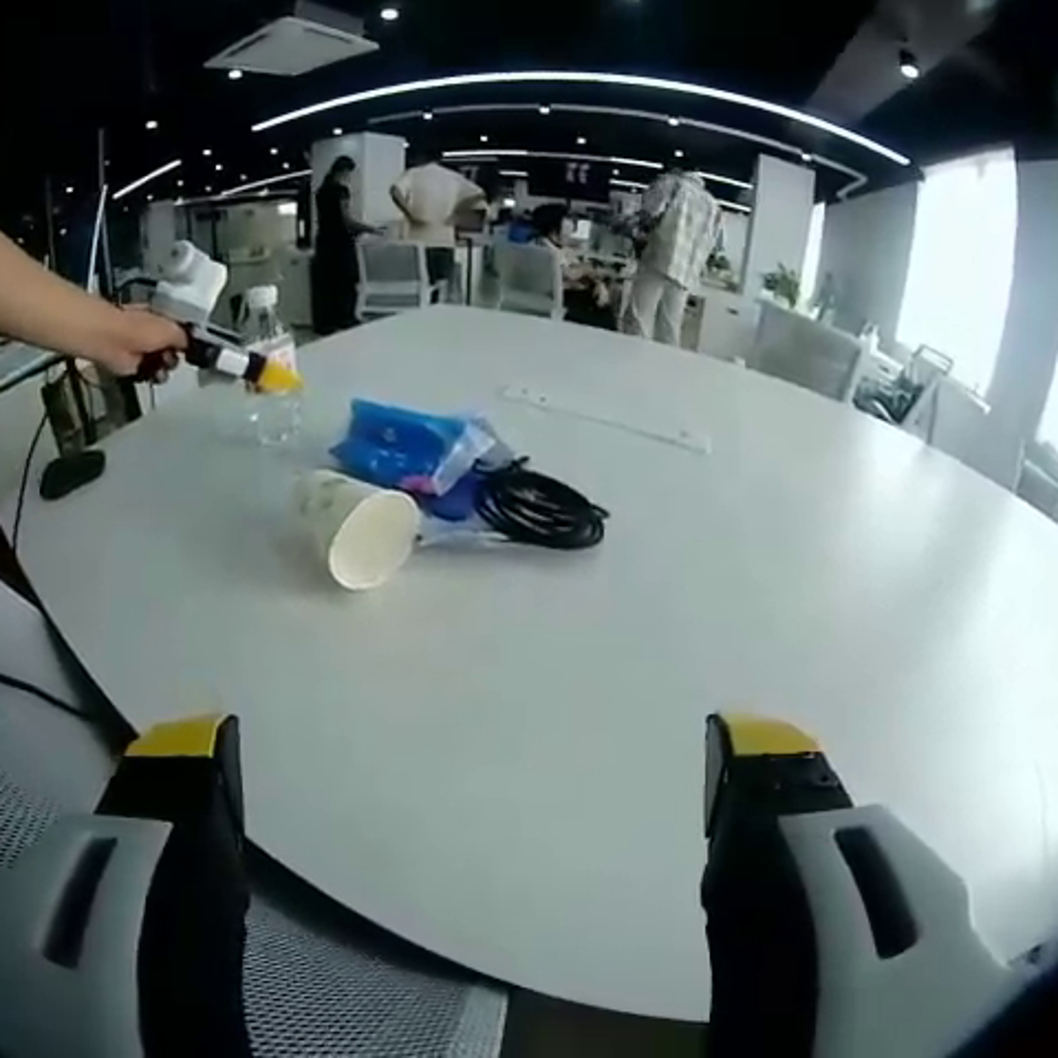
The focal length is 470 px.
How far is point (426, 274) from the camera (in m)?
2.660
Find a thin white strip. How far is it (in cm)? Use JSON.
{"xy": [607, 419], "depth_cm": 58.5}
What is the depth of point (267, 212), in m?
4.536
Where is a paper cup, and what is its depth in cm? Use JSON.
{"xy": [351, 532], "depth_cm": 29.8}
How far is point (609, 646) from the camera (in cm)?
28.7
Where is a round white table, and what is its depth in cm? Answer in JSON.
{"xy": [684, 596], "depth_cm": 32.6}
